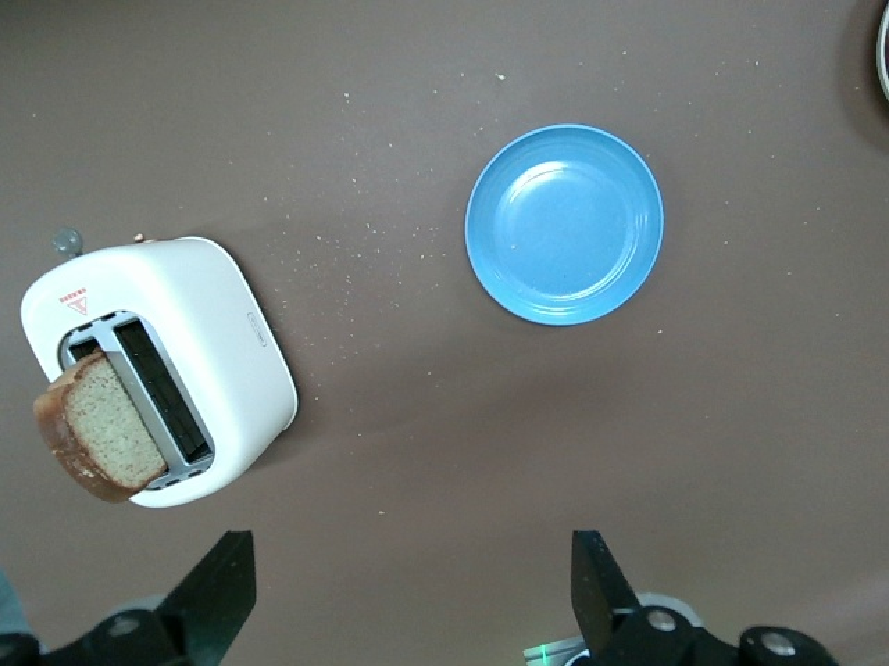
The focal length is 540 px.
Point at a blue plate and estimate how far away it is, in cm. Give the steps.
Position in the image: (563, 222)
Opposite edges: (464, 224), (664, 224)
Size in the image = 664 − 464 = 200 px
Real size ≈ 19.9 cm
Depth = focal length × real size ÷ size in the image = 540 × 19.9 ÷ 200 = 53.7 cm
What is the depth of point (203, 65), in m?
0.531
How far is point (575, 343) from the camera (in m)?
0.588
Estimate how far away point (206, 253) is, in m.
0.520
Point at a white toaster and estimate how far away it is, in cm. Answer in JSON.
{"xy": [224, 340], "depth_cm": 47.5}
